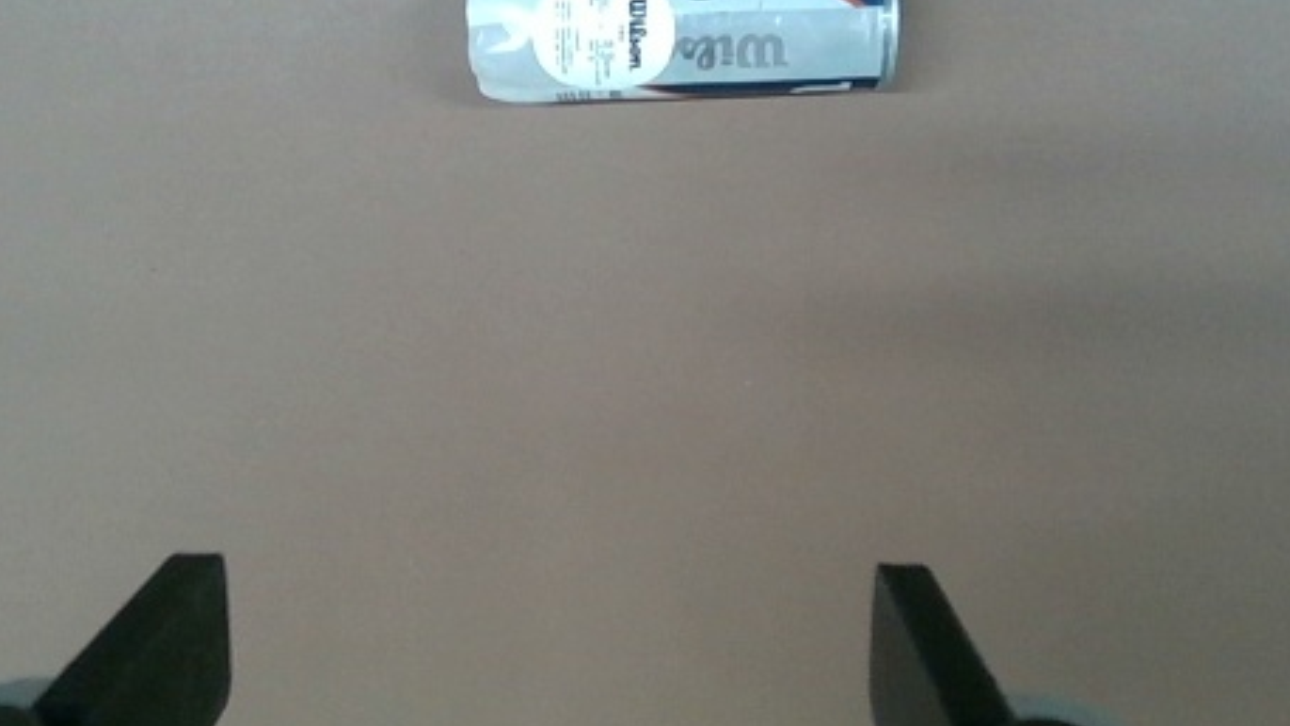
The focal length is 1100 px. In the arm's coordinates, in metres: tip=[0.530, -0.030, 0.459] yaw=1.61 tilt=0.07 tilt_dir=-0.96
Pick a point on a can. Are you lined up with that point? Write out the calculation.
Can: pixel (797, 18)
Going straight down, the gripper lands at: (655, 217)
Error right in the image: about 0.073 m
Error up in the image: about 0.107 m
Image right, in the arm's axes = (cos(yaw), sin(yaw)) = (cos(1.61), sin(1.61)) = (-0.039, 0.999)
Image up, in the arm's axes = (-sin(yaw), cos(yaw)) = (-0.999, -0.039)
Move = error right * image right + error up * image up = 0.073 * (-0.039, 0.999) + 0.107 * (-0.999, -0.039) = (-0.110, 0.069) m
Goal = tip + move = (0.530, -0.030) + (-0.110, 0.069) = (0.420, 0.039) m
Distance to move = sqrt((-0.110)^2 + 0.069^2) = 0.130 m
Lined up (within 0.02 m)? 0.130 >= 0.02, so no
